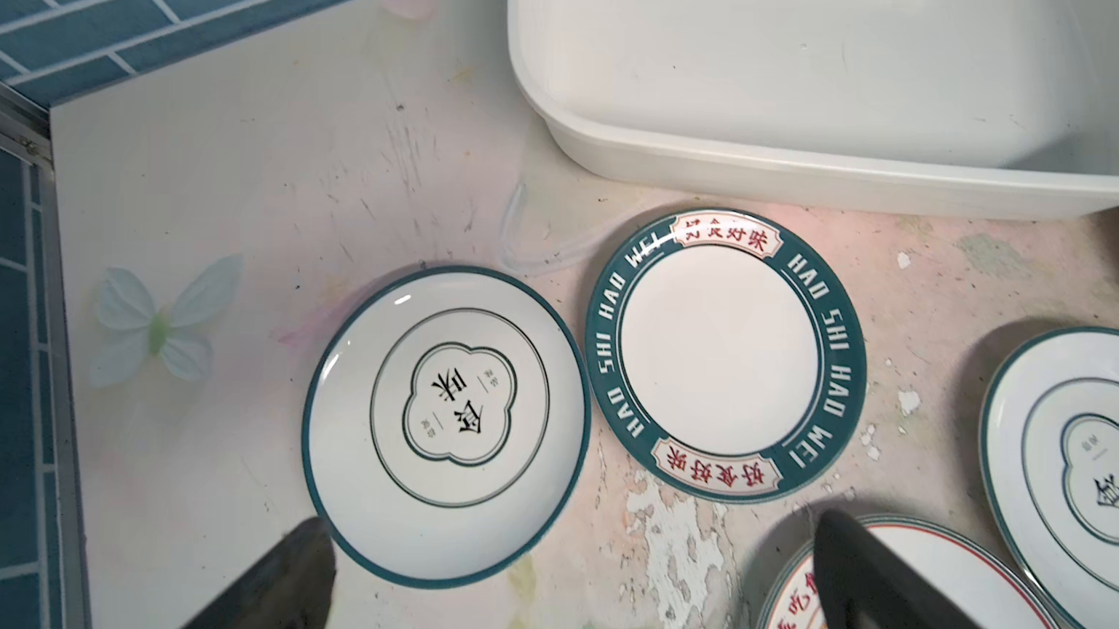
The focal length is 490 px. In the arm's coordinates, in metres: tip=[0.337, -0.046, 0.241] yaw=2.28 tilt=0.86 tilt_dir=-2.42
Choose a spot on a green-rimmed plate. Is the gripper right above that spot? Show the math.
Green-rimmed plate: at (723, 331)
Going straight down, the gripper lands at: (571, 493)
Gap right in the picture ≈ 0.104 m
Gap up in the picture ≈ 0.092 m
Picture right, in the arm's axes = (cos(yaw), sin(yaw)) = (cos(2.28), sin(2.28)) = (-0.651, 0.759)
Picture up, in the arm's axes = (-sin(yaw), cos(yaw)) = (-0.759, -0.651)
Move = gap right × picture right + gap up × picture up = 0.104 × (-0.651, 0.759) + 0.092 × (-0.759, -0.651) = (-0.138, 0.019) m
Goal = tip + move = (0.337, -0.046) + (-0.138, 0.019) = (0.199, -0.027) m
Distance to move = √((-0.138)² + 0.019²) = 0.139 m
Lined up (within 0.02 m)? 0.139 ≥ 0.02, so no
